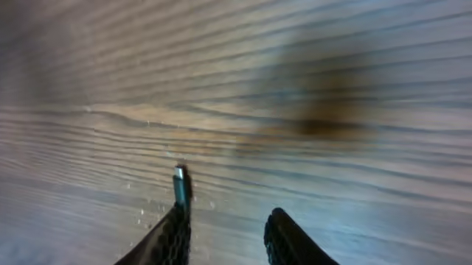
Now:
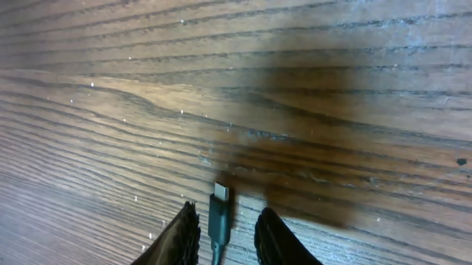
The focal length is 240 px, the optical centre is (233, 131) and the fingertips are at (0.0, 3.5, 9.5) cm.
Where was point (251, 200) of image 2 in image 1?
[199, 176]
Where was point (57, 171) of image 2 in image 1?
[72, 175]
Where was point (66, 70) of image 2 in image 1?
[71, 102]
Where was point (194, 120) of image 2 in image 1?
[156, 126]
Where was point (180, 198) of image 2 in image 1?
[156, 181]
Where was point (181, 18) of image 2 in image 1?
[138, 61]
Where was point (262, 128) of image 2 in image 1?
[197, 126]
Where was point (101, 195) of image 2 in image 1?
[104, 187]
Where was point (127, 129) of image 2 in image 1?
[116, 138]
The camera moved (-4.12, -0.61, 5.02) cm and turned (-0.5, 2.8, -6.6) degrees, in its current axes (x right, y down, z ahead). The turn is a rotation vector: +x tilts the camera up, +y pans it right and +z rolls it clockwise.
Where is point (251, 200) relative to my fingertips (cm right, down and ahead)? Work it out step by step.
Match in image 1: (199, 176)
Lens distortion: small
Without the rotation = (199, 176) rotated by (0.5, -2.8, 6.6) degrees = (182, 169)
Disparity in x = 182 - 251 = -69 px
Pixels from centre = 182 - 233 = -51 px
Depth = (focal length · move right - pixels from centre · move ahead) / disparity = (240 · (-4.12) - (-51) · 5.02) / (-69) = (-988.8 - (-256.02)) / (-69) = -732.78 / (-69) = 10.6 cm
Right of the camera = (x - centre x) · depth / focal length = (251 - 233) · 10.6 / 240 = 0.8 cm
Down from the camera = (y - centre y) · depth / focal length = (200 - 131) · 10.6 / 240 = 3.0 cm
Offset = (right, down, depth) - fingertips = (0.8, 3.0, 10.6) - (0.0, 3.5, 9.5) = (0.8, -0.5, 1.1) cm
Between the fingers? maybe
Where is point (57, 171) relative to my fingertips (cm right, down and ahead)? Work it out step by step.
Match in image 1: (72, 175)
Lens distortion: small
Without the rotation = (72, 175) rotated by (0.5, -2.8, 6.6) degrees = (51, 154)
Disparity in y = 154 - 171 = -17 px
Pixels from centre = 154 - 131 = 23 px
Depth = (focal length · move down - pixels from centre · move ahead) / disparity = (240 · (-0.61) - 23 · 5.02) / (-17) = (-146.4 - 115.46) / (-17) = -261.86 / (-17) = 15.4 cm
Right of the camera ≈ -11.5 cm
Down from the camera ≈ 2.6 cm
Offset = (right, down, depth) - fingertips = (-11.5, 2.6, 15.4) - (0.0, 3.5, 9.5) = (-11.5, -0.9, 5.9) cm
Between the fingers? no
